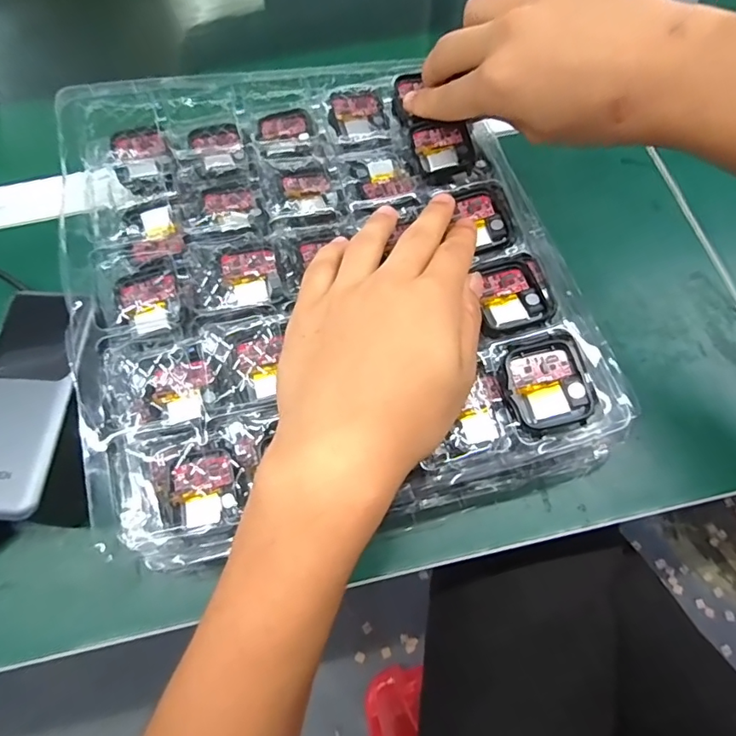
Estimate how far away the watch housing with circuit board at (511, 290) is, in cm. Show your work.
Edge pixels: (483, 319), (554, 300)
Physical size: about 4.1 cm
Size in pixels = sqrt((554 - 483)^2 + (319 - 300)^2) = 73 px
Focal length: about 500 px
Depth = focal length * physical size / size in pixels = 500 * 4.1 / 73 = 28.1 cm
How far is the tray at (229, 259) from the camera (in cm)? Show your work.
Edge pixels: (69, 369), (620, 369)
Physical size: about 32.8 cm
Size in pixels = 620 - 69 = 551 px
Depth = focal length * physical size / size in pixels = 500 * 32.8 / 551 = 29.8 cm
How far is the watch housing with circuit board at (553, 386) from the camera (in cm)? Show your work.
Edge pixels: (535, 340), (560, 427)
Physical size: about 4.6 cm
Size in pixels = sqrt((560 - 535)^2 + (427 - 340)^2) = 91 px
Depth = focal length * physical size / size in pixels = 500 * 4.6 / 91 = 25.3 cm
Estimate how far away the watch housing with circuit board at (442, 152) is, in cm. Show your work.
Edge pixels: (413, 152), (475, 152)
Physical size: about 4.0 cm
Size in pixels = 475 - 413 = 62 px
Depth = focal length * physical size / size in pixels = 500 * 4.0 / 62 = 32.3 cm
